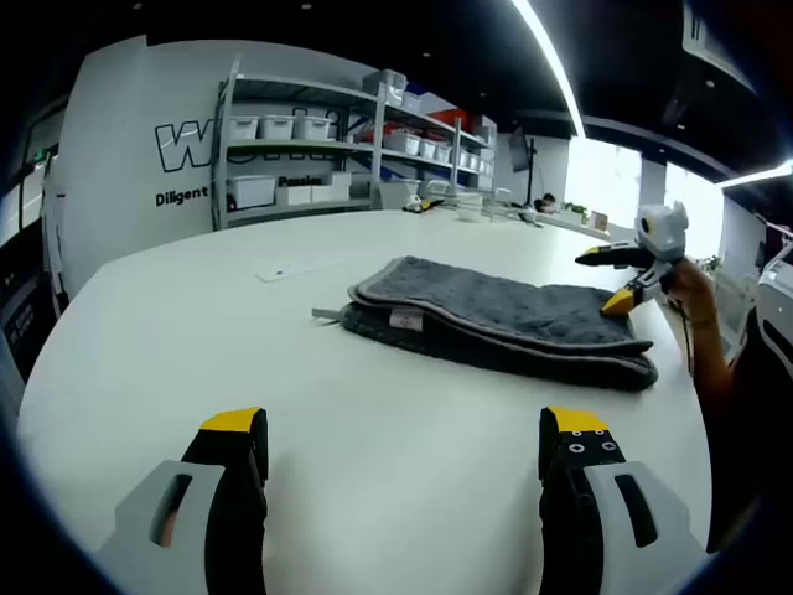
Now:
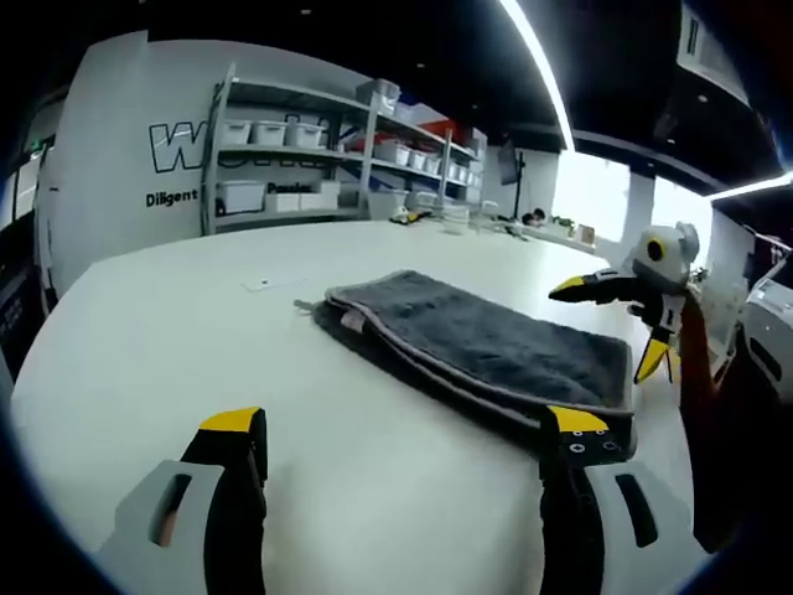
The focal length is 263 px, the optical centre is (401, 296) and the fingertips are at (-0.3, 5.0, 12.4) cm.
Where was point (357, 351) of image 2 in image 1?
[374, 337]
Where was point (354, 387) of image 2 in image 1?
[371, 375]
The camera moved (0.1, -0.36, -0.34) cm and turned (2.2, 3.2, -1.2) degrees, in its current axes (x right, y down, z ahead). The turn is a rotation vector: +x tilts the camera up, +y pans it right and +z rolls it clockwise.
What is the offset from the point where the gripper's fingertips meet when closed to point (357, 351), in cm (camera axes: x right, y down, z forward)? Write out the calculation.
Same point in image 1: (374, 337)
Lens distortion: small
With the camera's turn undone = (374, 337) rotated by (-2.2, -3.2, 1.2) degrees = (358, 347)
Disparity in y = 347 - 351 = -4 px, too small to triangulate
Estimated depth ~ 24.5 cm
Right of the camera = (x - centre x) * depth / focal length = (357 - 401) * 24.5 / 263 = -4.1 cm
Down from the camera = (y - centre y) * depth / focal length = (351 - 296) * 24.5 / 263 = 5.1 cm
Offset = (right, down, depth) - fingertips = (-4.1, 5.1, 24.5) - (-0.3, 5.0, 12.4) = (-3.8, 0.1, 12.1) cm
Between the fingers? no
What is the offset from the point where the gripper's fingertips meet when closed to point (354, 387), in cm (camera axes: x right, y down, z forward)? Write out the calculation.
Same point in image 1: (371, 375)
Lens distortion: small
With the camera's turn undone = (371, 375) rotated by (-2.2, -3.2, 1.2) degrees = (354, 386)
Disparity in y = 386 - 387 = -1 px, too small to triangulate
Estimated depth ~ 19.9 cm
Right of the camera ~ -3.7 cm
Down from the camera ~ 7.3 cm
Offset = (right, down, depth) - fingertips = (-3.7, 7.3, 19.9) - (-0.3, 5.0, 12.4) = (-3.4, 2.3, 7.5) cm
Between the fingers? no
